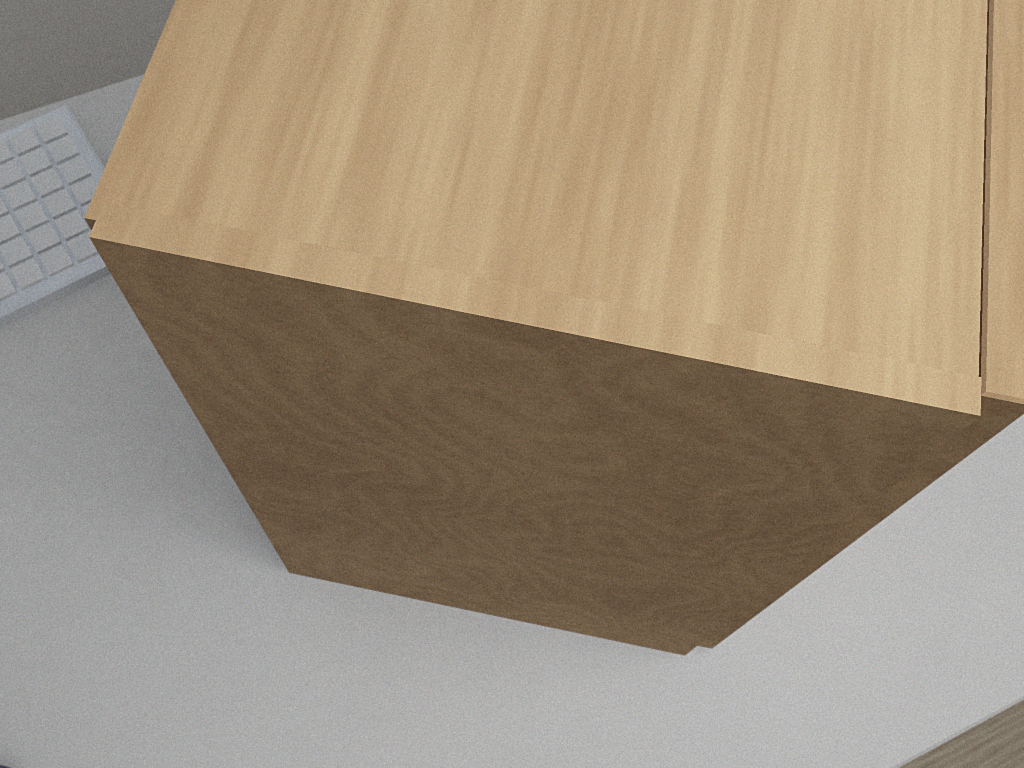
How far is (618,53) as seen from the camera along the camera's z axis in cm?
31.5

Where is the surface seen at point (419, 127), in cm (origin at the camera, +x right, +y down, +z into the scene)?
(-2.6, -7.2, 30.1)

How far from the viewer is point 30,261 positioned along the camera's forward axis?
681mm

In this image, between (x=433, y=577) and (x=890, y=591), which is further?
(x=890, y=591)

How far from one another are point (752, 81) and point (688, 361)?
0.093 m

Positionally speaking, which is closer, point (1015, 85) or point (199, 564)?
point (1015, 85)

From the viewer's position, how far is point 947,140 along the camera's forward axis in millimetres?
309

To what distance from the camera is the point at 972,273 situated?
29.2cm

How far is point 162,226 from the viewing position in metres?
0.284

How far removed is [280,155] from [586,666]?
1.333ft

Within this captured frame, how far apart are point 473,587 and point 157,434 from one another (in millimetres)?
230

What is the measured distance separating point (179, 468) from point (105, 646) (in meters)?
0.110

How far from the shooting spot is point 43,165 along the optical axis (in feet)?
2.328

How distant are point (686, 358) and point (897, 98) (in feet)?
0.357

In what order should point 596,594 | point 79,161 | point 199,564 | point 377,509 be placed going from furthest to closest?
point 79,161
point 199,564
point 596,594
point 377,509

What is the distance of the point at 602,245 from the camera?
289 mm

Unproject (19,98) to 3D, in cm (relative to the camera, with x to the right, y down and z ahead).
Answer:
(-40.0, -23.2, 87.0)

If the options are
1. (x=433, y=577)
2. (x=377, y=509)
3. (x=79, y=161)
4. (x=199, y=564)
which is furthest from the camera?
(x=79, y=161)

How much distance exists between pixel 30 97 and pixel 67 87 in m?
0.030

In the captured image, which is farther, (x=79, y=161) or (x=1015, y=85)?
(x=79, y=161)

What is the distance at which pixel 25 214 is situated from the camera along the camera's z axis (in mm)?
694

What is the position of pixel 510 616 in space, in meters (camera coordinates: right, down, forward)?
(-0.001, 0.134, 0.617)

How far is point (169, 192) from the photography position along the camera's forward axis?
289 millimetres
